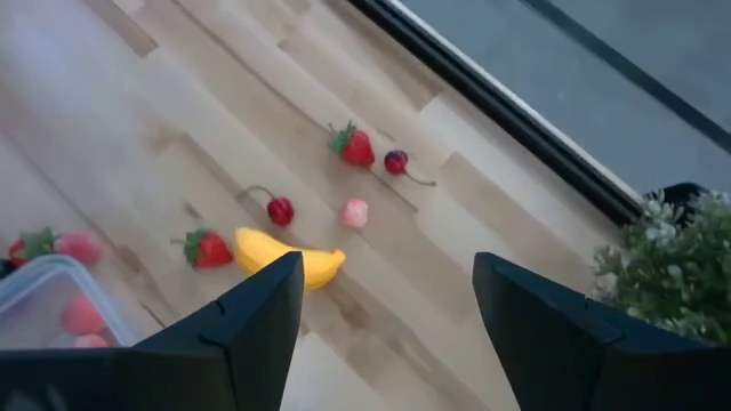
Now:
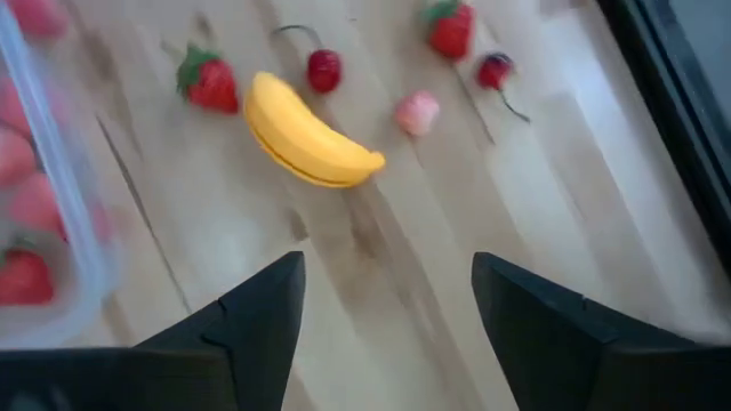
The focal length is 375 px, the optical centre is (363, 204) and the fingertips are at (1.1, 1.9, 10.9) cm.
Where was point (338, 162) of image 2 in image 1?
[313, 270]
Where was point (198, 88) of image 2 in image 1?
[202, 258]
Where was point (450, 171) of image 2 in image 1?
[394, 243]
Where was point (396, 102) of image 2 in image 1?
[338, 210]
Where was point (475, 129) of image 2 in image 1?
[400, 205]
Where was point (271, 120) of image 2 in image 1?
[254, 258]
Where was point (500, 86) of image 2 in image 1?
[405, 170]
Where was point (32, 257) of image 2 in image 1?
out of view
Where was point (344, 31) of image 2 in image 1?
[286, 177]
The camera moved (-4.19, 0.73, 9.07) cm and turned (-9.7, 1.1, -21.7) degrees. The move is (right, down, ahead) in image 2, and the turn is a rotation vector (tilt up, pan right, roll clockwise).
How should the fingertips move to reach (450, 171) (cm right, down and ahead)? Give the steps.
Same point in image 1: (394, 243)
Lens distortion: small
Without the rotation = (394, 243) rotated by (9.7, -1.1, 21.7) degrees = (382, 188)
Parallax in x = 382 - 450 = -68 px
Pixels from centre = 382 - 363 = 19 px
Depth = (focal length × move right - pixels from centre × move ahead) / parallax = (375 × (-4.19) - 19 × 9.07) / (-68) = (-1571.25 - 172.33) / (-68) = -1743.58 / (-68) = 25.6 cm
Right of the camera = (x - centre x) × depth / focal length = (450 - 363) × 25.6 / 375 = 5.9 cm
Down from the camera = (y - centre y) × depth / focal length = (171 - 204) × 25.6 / 375 = -2.3 cm
Offset = (right, down, depth) - fingertips = (5.9, -2.3, 25.6) - (1.1, 1.9, 10.9) = (4.8, -4.2, 14.7) cm
Would the fingertips close on that exact spot? no
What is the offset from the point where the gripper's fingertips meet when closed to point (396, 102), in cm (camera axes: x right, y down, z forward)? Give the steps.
Same point in image 1: (338, 210)
Lens distortion: small
Without the rotation = (338, 210) rotated by (9.7, -1.1, 21.7) degrees = (342, 136)
Parallax in x = 342 - 396 = -54 px
Pixels from centre = 342 - 363 = -21 px
Depth = (focal length × move right - pixels from centre × move ahead) / parallax = (375 × (-4.19) - (-21) × 9.07) / (-54) = (-1571.25 - (-190.47)) / (-54) = -1380.78 / (-54) = 25.6 cm
Right of the camera = (x - centre x) × depth / focal length = (396 - 363) × 25.6 / 375 = 2.3 cm
Down from the camera = (y - centre y) × depth / focal length = (102 - 204) × 25.6 / 375 = -7.0 cm
Offset = (right, down, depth) - fingertips = (2.3, -7.0, 25.6) - (1.1, 1.9, 10.9) = (1.2, -8.9, 14.7) cm
Would the fingertips close on that exact spot? no
